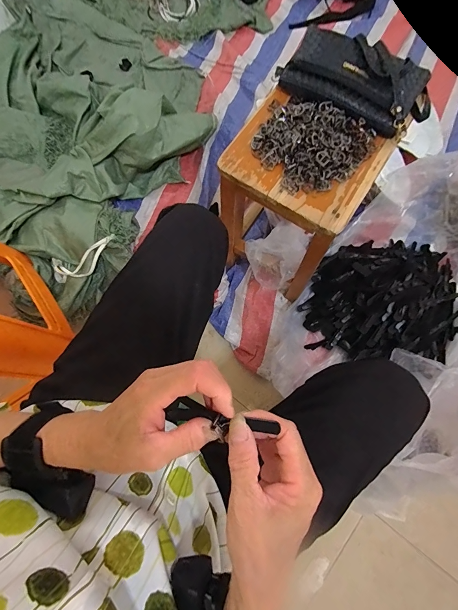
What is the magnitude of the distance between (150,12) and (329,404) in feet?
4.652

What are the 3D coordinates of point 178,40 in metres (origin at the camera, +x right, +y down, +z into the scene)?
(-0.172, -0.900, 1.069)

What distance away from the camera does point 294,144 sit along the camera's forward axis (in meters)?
0.486

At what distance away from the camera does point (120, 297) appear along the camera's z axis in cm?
40.3

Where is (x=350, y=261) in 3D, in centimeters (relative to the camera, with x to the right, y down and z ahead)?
(31.6, -11.3, 81.7)

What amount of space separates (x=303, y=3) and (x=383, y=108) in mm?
1016

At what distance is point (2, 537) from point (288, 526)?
7.82 inches

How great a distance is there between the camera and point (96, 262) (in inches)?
29.98

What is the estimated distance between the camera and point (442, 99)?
3.337ft

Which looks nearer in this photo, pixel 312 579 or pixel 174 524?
pixel 174 524

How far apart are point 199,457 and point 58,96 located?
1.071 metres

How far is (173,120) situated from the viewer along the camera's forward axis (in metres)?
0.862

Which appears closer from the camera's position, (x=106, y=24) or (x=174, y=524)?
(x=174, y=524)

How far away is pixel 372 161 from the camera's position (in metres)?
0.495

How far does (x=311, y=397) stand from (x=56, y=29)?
1438 mm

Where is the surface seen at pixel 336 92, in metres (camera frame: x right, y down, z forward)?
(0.171, -0.337, 0.498)

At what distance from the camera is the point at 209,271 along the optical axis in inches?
16.45

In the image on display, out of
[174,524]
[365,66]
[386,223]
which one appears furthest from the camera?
[386,223]

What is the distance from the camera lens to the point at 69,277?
0.785 m

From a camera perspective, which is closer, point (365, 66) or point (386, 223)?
point (365, 66)

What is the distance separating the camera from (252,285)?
0.846 m

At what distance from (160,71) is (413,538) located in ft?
4.800

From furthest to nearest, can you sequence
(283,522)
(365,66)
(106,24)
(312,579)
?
(106,24), (312,579), (365,66), (283,522)
